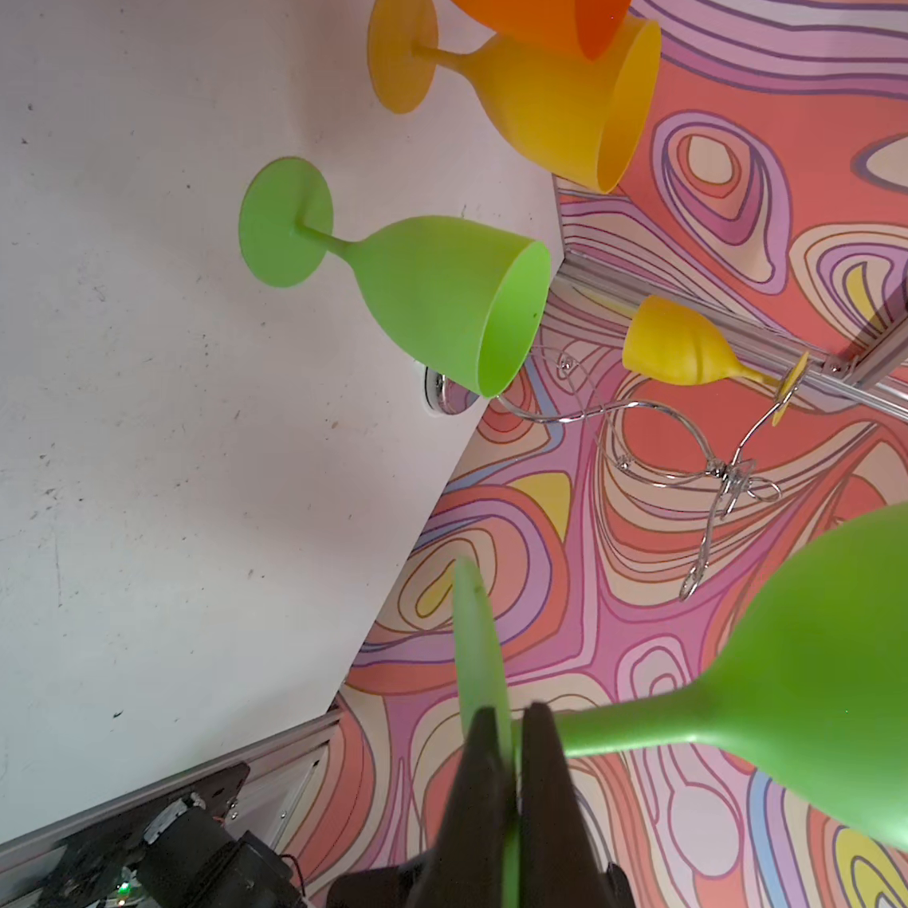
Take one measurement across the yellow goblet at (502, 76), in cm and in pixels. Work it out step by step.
Actual span ~ 18.5 cm
Edge pixels: (367, 44), (647, 111)
Span in the image = sqrt((647 - 367)**2 + (111 - 44)**2) = 288 px
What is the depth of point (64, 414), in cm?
27.0
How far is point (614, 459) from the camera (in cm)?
80.0
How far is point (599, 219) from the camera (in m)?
0.765
